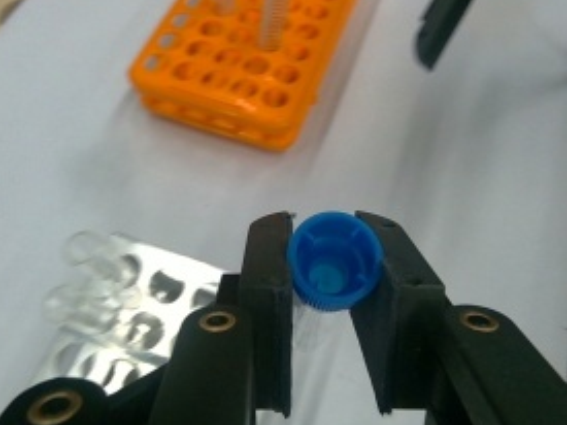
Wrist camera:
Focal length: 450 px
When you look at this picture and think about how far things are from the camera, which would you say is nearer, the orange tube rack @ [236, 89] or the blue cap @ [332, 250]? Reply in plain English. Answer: The blue cap is nearer the lens.
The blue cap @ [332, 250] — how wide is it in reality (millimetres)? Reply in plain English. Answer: Something like 17 millimetres.
